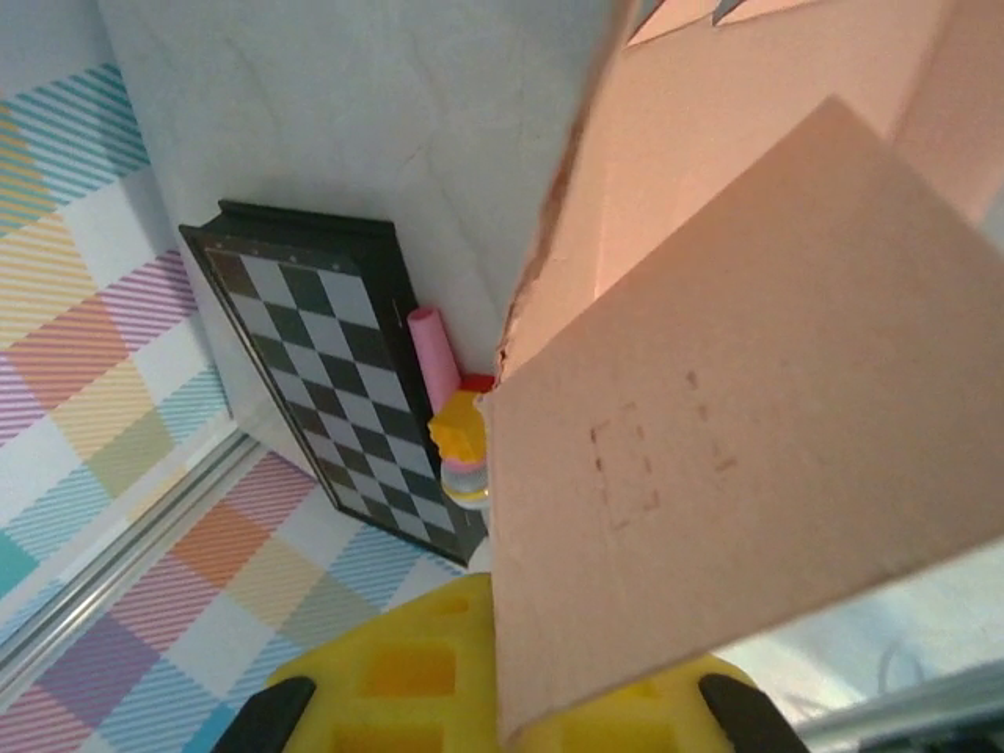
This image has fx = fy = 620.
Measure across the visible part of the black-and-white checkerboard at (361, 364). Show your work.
Physical size: about 35.5 cm
Opposite edges: (274, 209), (470, 556)
Size in the image = sqrt((470 - 274)^2 + (556 - 209)^2) = 399 px
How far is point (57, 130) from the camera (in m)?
0.438
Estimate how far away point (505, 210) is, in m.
0.347
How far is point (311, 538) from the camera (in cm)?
79.7
